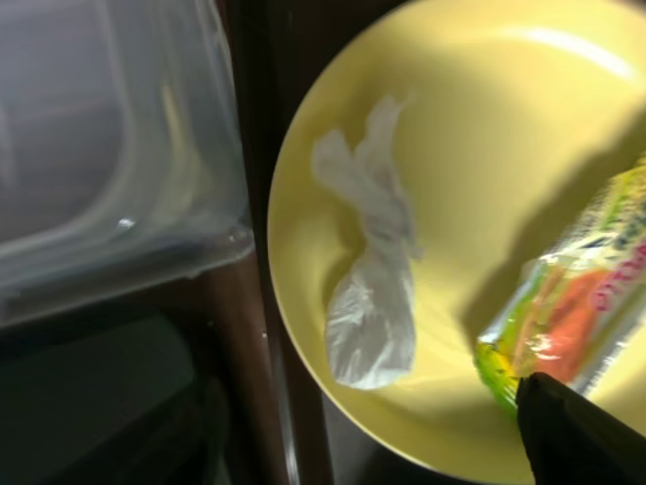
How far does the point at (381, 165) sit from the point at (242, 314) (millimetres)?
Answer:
82 mm
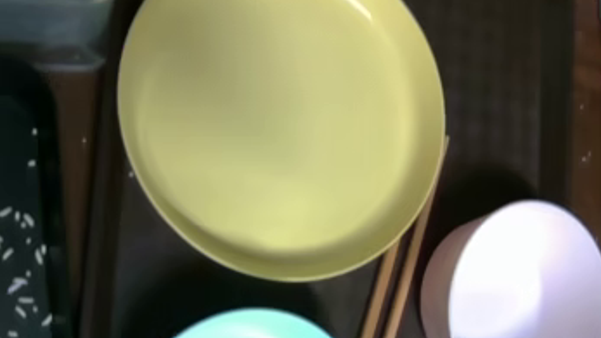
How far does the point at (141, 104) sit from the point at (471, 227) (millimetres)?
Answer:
192 mm
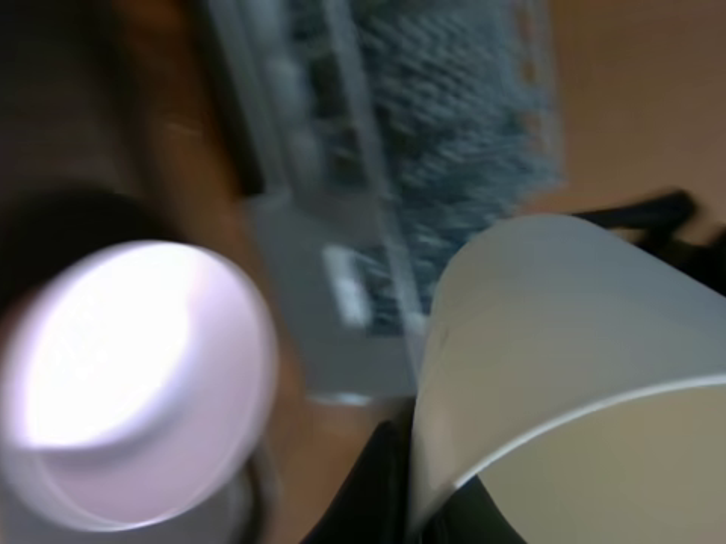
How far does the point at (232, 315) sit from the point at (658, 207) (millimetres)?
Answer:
231 mm
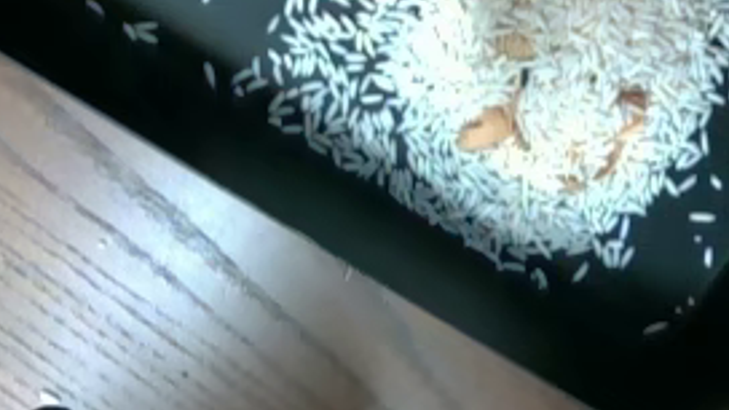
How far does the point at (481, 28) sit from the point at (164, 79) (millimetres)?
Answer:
89 mm
